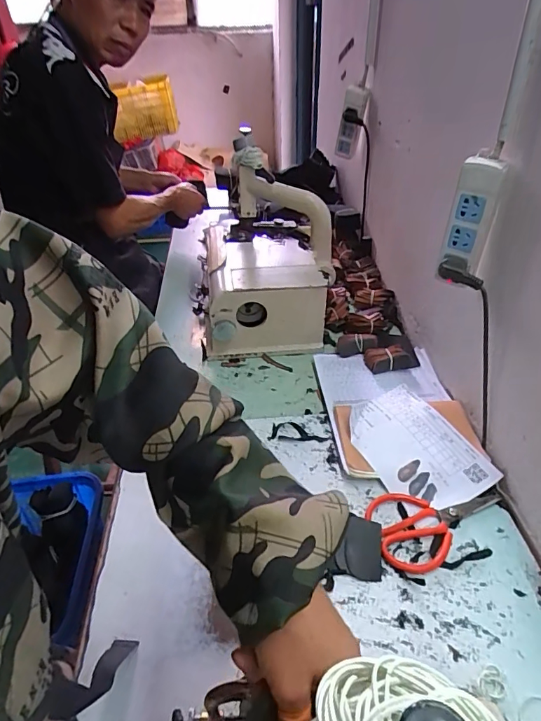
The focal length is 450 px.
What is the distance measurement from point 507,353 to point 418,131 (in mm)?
450

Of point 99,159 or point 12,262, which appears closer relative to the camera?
point 12,262

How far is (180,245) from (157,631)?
0.979 m

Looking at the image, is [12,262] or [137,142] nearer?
[12,262]

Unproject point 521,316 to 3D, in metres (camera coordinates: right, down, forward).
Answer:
(0.320, -0.056, 0.570)

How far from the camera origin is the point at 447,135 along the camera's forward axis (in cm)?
75.2

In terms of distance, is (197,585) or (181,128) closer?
(197,585)

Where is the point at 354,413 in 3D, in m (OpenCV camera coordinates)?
(0.132, 0.083, 0.702)

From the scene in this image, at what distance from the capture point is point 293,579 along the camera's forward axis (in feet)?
0.893

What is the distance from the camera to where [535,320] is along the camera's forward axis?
21.93 inches

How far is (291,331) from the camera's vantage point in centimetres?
87.2

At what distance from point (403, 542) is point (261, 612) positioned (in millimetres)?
349

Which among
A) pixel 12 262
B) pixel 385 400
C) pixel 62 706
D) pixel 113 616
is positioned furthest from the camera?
pixel 385 400

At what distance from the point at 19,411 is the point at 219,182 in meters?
1.209

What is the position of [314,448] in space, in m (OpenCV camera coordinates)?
(0.069, 0.136, 0.691)

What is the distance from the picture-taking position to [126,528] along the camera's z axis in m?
0.587

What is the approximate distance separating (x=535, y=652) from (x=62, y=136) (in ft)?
3.458

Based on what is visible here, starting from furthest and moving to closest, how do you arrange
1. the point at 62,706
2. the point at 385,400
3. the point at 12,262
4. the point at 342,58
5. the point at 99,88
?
the point at 342,58
the point at 99,88
the point at 385,400
the point at 62,706
the point at 12,262

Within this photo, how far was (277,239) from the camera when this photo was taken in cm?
95.4

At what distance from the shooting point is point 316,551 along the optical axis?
0.930ft

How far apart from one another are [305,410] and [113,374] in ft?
1.547

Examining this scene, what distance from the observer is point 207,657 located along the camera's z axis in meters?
0.470

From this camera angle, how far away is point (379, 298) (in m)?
1.005
